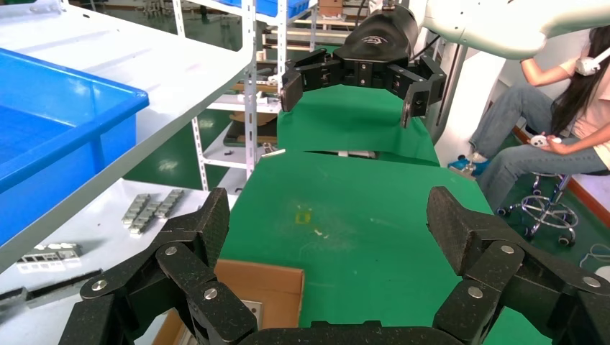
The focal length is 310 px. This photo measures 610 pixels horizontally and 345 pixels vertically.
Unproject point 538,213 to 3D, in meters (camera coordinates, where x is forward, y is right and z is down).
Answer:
(2.035, 1.526, 0.242)

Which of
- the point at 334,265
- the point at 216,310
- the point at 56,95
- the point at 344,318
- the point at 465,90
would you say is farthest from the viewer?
the point at 465,90

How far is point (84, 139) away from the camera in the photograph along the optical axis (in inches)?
10.63

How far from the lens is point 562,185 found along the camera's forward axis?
6.105 ft

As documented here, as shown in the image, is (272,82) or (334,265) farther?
(272,82)

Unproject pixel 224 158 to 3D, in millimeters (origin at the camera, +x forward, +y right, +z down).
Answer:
(1742, -451, -99)

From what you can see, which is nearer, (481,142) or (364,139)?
(364,139)

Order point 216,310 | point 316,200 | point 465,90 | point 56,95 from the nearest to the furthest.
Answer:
1. point 216,310
2. point 56,95
3. point 316,200
4. point 465,90

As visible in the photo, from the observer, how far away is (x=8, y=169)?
8.49 inches

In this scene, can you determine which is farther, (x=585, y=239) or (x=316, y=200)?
(x=585, y=239)

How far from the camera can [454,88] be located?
1.736 m

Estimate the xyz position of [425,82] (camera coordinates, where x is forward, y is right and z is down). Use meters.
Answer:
(0.252, 0.097, -0.076)

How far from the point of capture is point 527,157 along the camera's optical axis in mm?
1559

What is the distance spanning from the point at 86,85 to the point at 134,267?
0.343 metres

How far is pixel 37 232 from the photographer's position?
24.9 centimetres

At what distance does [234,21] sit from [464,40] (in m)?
5.521

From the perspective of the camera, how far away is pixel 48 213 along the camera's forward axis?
0.256 metres

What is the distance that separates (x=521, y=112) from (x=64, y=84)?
6.553 feet

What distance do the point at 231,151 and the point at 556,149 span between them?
1.646 metres

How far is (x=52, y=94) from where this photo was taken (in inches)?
14.29

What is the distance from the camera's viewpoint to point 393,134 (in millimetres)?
1365

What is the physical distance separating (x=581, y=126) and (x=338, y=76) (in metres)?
1.711

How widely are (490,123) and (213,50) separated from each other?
5.370 feet
